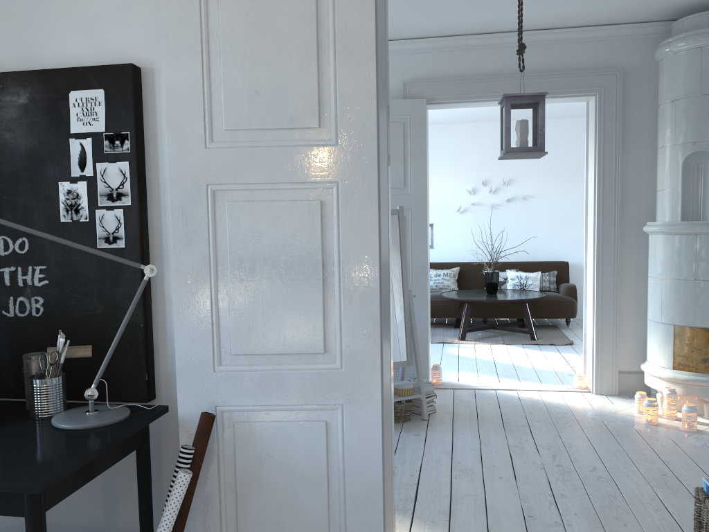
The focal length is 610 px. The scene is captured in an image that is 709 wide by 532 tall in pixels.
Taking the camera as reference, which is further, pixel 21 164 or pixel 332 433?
pixel 21 164

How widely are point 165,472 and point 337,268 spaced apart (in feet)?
3.29

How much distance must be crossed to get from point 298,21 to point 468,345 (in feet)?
18.0

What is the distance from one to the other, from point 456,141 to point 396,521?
22.4 ft

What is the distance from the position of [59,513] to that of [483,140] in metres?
7.59

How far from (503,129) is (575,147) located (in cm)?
575

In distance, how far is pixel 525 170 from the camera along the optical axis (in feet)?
28.4

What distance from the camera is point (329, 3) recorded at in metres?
1.90

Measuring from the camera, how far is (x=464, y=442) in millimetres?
3822

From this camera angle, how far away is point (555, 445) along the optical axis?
3.74m

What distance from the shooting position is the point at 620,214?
469 cm

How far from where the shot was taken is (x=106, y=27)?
2.13 m

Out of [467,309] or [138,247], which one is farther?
[467,309]

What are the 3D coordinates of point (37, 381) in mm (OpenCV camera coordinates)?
(-993, 326, 1925)

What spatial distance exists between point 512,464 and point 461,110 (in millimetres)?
5388

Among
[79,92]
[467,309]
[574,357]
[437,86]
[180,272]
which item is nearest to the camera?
[180,272]

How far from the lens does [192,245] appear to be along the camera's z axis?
6.44ft

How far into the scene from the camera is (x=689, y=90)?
414 cm

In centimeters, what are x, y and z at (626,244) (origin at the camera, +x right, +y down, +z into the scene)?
(211, -26, 476)

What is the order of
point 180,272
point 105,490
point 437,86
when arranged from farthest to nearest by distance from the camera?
1. point 437,86
2. point 105,490
3. point 180,272

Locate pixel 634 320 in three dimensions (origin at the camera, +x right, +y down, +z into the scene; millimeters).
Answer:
(2187, 336, 4795)

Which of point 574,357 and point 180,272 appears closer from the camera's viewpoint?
point 180,272

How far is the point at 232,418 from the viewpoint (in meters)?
2.01
